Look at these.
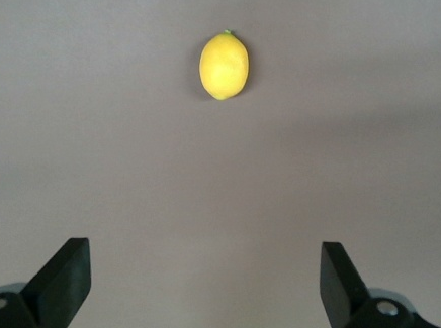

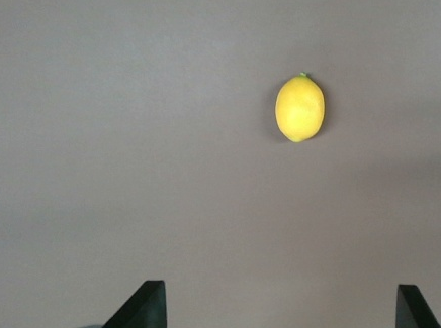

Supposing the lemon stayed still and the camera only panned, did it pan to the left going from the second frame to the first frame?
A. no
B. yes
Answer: A. no
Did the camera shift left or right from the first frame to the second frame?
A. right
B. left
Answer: B. left
